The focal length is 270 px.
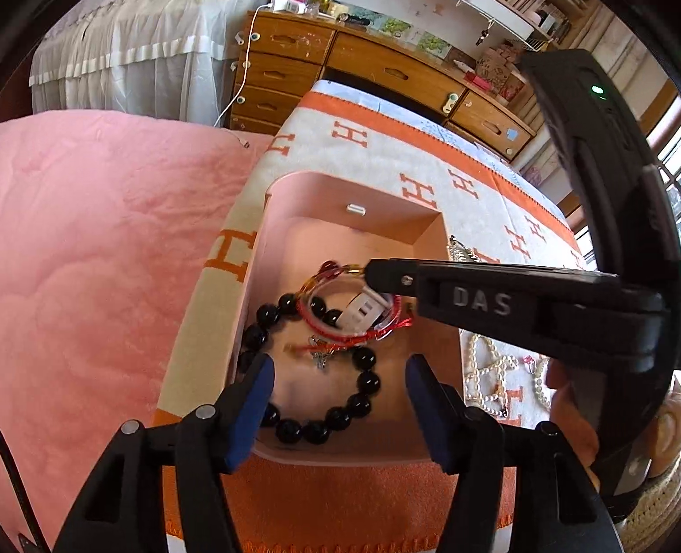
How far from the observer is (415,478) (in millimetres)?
141

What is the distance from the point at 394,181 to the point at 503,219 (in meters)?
0.189

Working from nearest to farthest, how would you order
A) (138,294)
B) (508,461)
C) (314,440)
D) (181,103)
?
1. (508,461)
2. (314,440)
3. (138,294)
4. (181,103)

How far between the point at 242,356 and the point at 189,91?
1.116 meters

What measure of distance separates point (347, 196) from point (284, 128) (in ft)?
0.515

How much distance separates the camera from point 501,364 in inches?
8.21

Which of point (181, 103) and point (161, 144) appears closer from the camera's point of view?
point (161, 144)

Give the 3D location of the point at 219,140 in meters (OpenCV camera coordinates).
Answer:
(-0.223, -0.258, 0.427)

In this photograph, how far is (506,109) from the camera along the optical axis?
0.737 meters

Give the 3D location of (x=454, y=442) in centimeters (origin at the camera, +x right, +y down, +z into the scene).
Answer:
(3.3, 4.6, 6.2)

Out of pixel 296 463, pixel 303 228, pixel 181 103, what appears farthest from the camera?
pixel 181 103

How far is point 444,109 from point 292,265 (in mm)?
974

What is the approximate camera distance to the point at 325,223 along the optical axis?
21.9 centimetres

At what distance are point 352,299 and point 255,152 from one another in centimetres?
37.5

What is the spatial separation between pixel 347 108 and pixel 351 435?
1.348ft

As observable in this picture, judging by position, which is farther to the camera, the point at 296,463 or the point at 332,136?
the point at 332,136

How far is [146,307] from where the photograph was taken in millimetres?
258

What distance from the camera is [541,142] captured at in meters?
0.774

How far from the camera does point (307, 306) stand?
0.166 metres

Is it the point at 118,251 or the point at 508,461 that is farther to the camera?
the point at 118,251

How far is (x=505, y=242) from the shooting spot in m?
0.315

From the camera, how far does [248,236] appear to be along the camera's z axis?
0.194 m

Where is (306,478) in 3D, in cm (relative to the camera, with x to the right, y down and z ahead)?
(-1.9, 11.6, 12.5)
